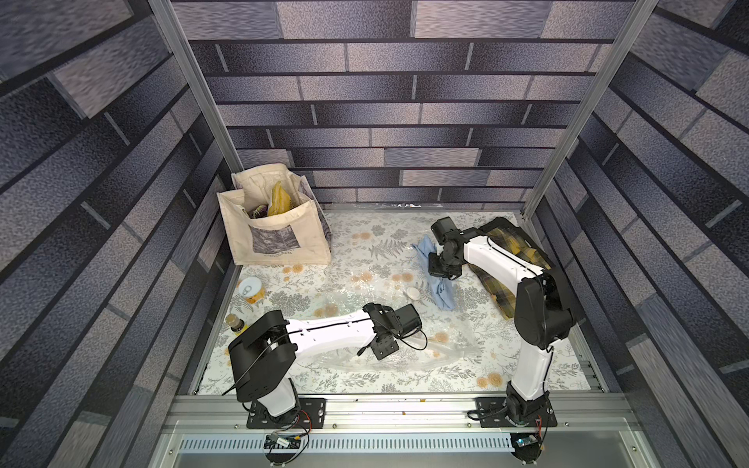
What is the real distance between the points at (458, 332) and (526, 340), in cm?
35.6
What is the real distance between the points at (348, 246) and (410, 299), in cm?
32.8
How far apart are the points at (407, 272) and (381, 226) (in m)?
0.248
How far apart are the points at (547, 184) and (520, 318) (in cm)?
79.5
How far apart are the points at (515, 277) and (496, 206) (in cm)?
79.5
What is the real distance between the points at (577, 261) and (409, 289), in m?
0.580
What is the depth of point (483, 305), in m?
0.957
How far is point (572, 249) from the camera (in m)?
0.983
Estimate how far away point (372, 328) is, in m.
0.561
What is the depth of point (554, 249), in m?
1.096
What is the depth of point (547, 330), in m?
0.513
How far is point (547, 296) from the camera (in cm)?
57.2
